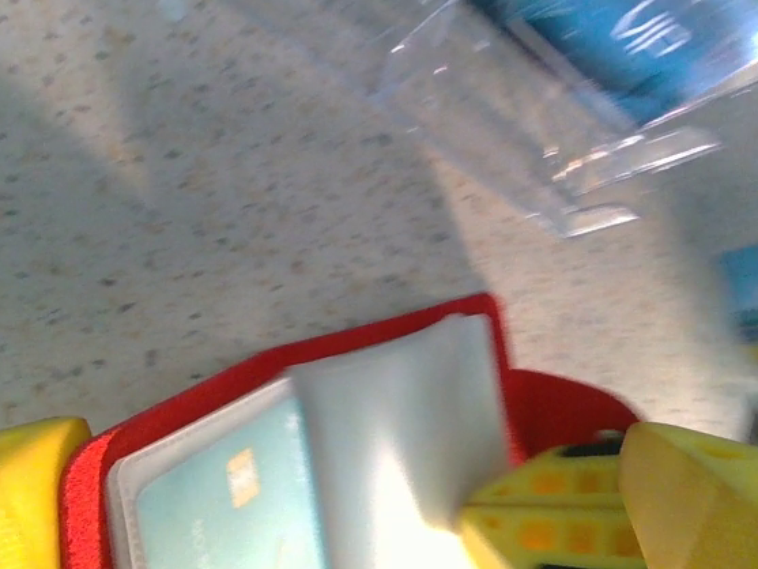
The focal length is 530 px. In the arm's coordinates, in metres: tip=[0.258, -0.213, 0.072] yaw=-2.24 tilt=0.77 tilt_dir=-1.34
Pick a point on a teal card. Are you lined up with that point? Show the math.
Teal card: at (219, 516)
Where the gripper would land if lowered vertically: (260, 407)
Gap right in the picture ≈ -0.011 m
Gap up in the picture ≈ -0.024 m
Picture right, in the arm's axes = (cos(yaw), sin(yaw)) = (cos(-2.24), sin(-2.24)) = (-0.620, -0.784)
Picture up, in the arm's axes = (-sin(yaw), cos(yaw)) = (0.784, -0.620)
Move = gap right × picture right + gap up × picture up = -0.011 × (-0.620, -0.784) + (-0.024) × (0.784, -0.620) = (-0.012, 0.024) m
Goal = tip + move = (0.258, -0.213) + (-0.012, 0.024) = (0.246, -0.189) m
Distance to move = √((-0.012)² + 0.024²) = 0.027 m
Lined up (within 0.02 m)? 0.027 ≥ 0.02, so no
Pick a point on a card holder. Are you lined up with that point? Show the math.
Card holder: at (566, 406)
Where the gripper would land if lowered vertically: (260, 407)
Gap right in the picture ≈ 0.109 m
Gap up in the picture ≈ -0.008 m
Picture right, in the arm's axes = (cos(yaw), sin(yaw)) = (cos(-2.24), sin(-2.24)) = (-0.620, -0.784)
Picture up, in the arm's axes = (-sin(yaw), cos(yaw)) = (0.784, -0.620)
Move = gap right × picture right + gap up × picture up = 0.109 × (-0.620, -0.784) + (-0.008) × (0.784, -0.620) = (-0.074, -0.080) m
Goal = tip + move = (0.258, -0.213) + (-0.074, -0.080) = (0.184, -0.293) m
Distance to move = √((-0.074)² + (-0.080)²) = 0.109 m
Lined up (within 0.02 m)? 0.109 ≥ 0.02, so no
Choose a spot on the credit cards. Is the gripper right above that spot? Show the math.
Credit cards: at (648, 25)
Where the gripper would land if lowered vertically: (260, 407)
Gap right in the picture ≈ 0.105 m
Gap up in the picture ≈ 0.111 m
Picture right, in the arm's axes = (cos(yaw), sin(yaw)) = (cos(-2.24), sin(-2.24)) = (-0.620, -0.784)
Picture up, in the arm's axes = (-sin(yaw), cos(yaw)) = (0.784, -0.620)
Move = gap right × picture right + gap up × picture up = 0.105 × (-0.620, -0.784) + 0.111 × (0.784, -0.620) = (0.022, -0.151) m
Goal = tip + move = (0.258, -0.213) + (0.022, -0.151) = (0.280, -0.364) m
Distance to move = √(0.022² + (-0.151)²) = 0.153 m
Lined up (within 0.02 m)? 0.153 ≥ 0.02, so no
